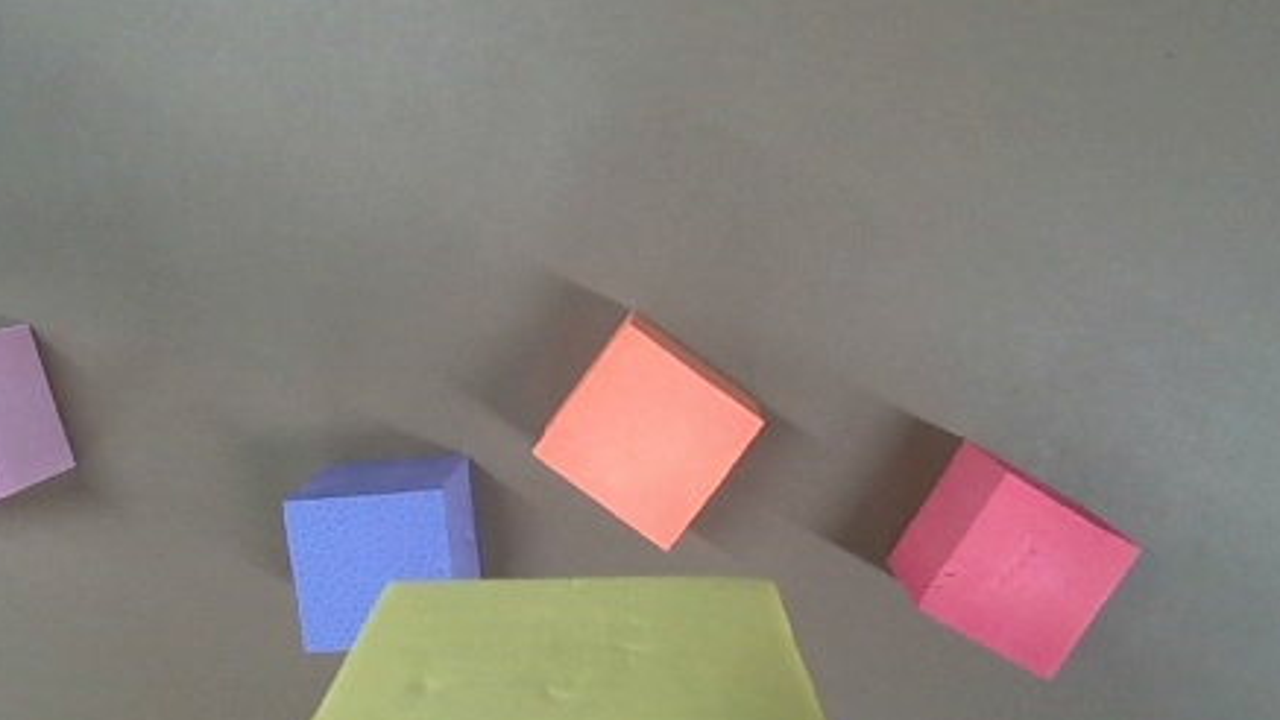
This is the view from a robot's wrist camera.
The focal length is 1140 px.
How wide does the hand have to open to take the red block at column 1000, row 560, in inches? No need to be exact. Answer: Around 3 in.
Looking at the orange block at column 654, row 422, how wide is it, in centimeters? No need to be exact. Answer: Around 6 cm.
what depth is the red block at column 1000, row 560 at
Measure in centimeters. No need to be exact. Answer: Around 42 cm.
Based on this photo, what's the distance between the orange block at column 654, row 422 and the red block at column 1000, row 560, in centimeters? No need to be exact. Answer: Around 14 cm.
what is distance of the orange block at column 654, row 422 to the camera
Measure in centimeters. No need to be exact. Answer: Around 41 cm.
